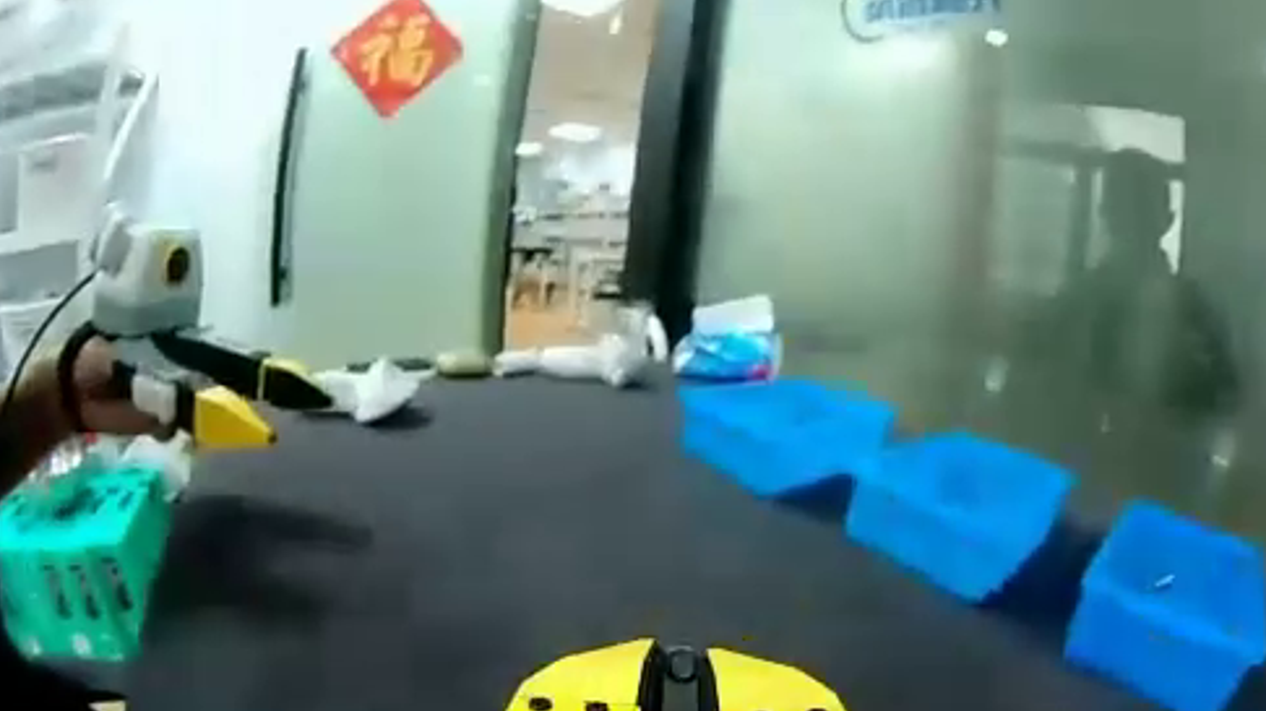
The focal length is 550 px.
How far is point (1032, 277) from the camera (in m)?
0.478
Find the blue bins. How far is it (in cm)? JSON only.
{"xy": [785, 436], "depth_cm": 39.0}
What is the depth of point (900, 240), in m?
0.606
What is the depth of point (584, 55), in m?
1.621
